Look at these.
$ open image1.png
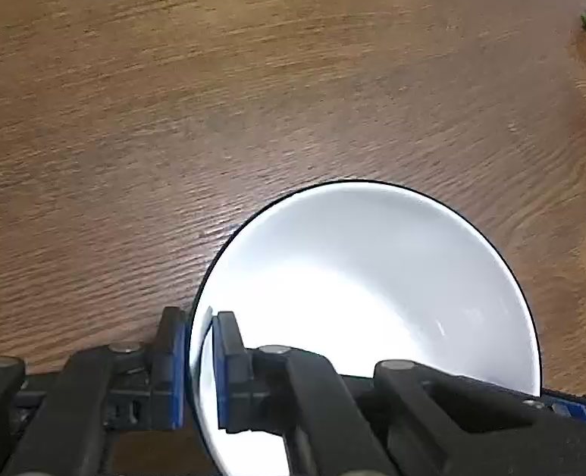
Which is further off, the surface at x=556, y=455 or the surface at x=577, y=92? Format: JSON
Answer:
{"value": "surface at x=577, y=92"}
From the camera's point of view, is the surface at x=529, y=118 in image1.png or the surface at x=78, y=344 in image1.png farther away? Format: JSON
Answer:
{"value": "surface at x=529, y=118 in image1.png"}
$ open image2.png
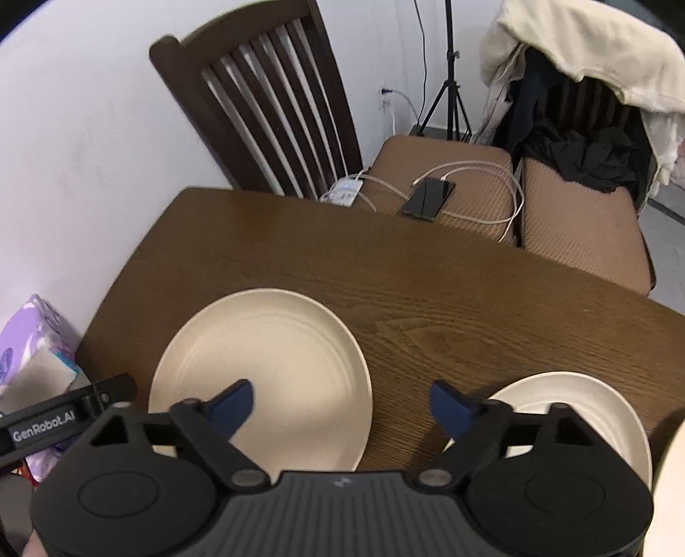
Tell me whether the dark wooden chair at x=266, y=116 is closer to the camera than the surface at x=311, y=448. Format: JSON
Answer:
{"value": false}
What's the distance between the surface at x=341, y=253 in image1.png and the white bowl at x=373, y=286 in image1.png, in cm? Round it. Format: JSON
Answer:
{"value_cm": 2}
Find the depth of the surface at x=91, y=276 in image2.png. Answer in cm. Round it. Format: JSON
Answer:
{"value_cm": 33}
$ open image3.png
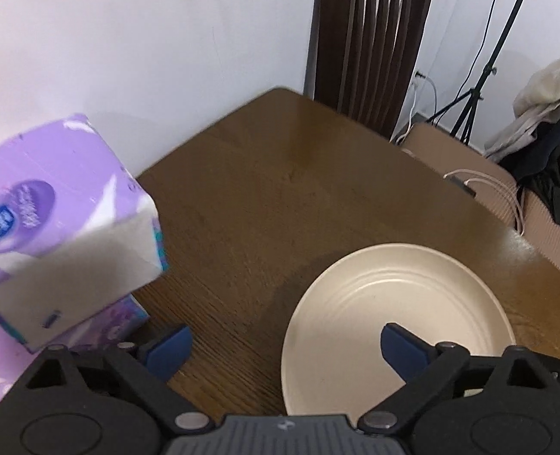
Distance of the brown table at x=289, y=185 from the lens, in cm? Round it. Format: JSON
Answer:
{"value_cm": 32}
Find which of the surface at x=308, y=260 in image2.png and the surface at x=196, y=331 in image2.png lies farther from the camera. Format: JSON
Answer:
{"value": "surface at x=308, y=260 in image2.png"}
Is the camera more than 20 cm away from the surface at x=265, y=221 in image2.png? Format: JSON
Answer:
{"value": true}
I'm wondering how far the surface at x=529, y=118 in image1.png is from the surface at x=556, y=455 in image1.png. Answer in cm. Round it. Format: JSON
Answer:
{"value_cm": 29}
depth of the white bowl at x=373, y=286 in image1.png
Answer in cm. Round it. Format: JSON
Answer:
{"value_cm": 20}
